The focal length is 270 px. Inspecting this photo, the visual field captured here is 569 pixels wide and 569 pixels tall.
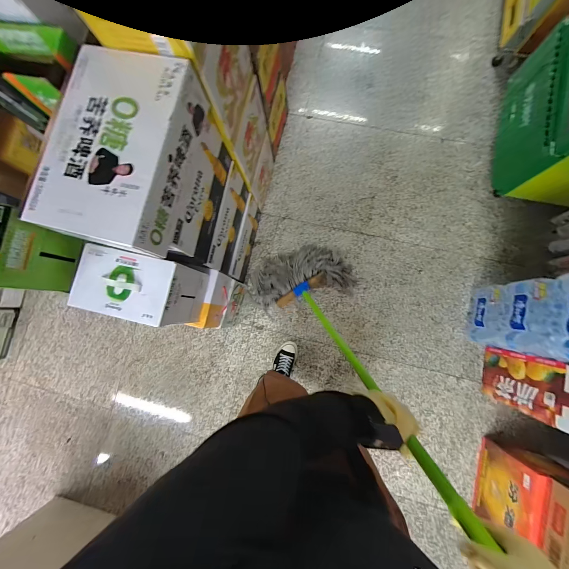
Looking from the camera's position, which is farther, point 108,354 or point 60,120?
point 108,354

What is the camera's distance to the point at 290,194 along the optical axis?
1412 mm

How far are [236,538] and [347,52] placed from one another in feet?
6.438

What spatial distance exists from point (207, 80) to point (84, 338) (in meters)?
1.376

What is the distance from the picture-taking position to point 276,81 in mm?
1135

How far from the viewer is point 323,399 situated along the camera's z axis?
1.180 feet

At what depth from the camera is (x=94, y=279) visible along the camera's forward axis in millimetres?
699

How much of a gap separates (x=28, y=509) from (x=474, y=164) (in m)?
2.796

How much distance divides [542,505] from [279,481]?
1.216m

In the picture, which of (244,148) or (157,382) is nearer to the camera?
(244,148)

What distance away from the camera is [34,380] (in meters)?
1.370

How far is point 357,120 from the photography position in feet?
4.729

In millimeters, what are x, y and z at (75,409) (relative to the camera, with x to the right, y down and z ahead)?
(-1042, 623, 1328)

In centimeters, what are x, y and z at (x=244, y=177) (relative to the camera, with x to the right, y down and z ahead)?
(-15.7, -42.1, 105.2)

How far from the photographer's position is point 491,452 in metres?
1.147

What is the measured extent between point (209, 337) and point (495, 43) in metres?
2.158

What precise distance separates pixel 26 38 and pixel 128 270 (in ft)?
1.771

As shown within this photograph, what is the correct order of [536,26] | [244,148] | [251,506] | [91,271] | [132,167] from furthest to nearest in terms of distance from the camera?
[536,26] > [244,148] > [91,271] > [132,167] > [251,506]

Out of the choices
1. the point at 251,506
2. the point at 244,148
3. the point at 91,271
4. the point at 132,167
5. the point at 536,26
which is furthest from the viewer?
the point at 536,26

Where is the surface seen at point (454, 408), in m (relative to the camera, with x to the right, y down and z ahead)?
(0.797, 0.578, 1.244)

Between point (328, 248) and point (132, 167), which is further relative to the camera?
point (328, 248)

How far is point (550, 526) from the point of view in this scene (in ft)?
2.855

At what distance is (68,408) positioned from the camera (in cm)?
132.5
